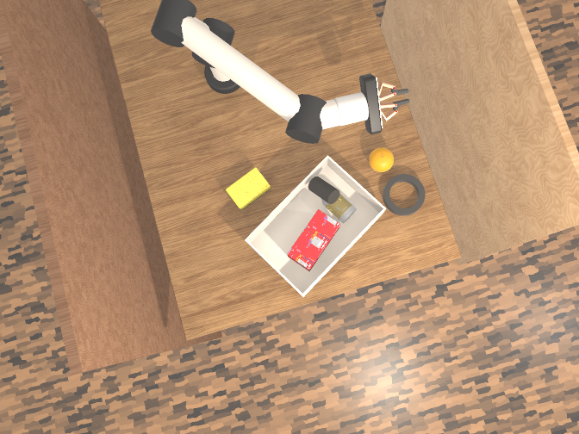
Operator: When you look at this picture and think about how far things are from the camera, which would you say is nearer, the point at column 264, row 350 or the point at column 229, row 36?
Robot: The point at column 229, row 36
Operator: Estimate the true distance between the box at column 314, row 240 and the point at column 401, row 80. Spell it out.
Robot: Four feet
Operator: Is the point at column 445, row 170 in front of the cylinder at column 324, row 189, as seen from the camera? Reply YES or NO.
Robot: NO
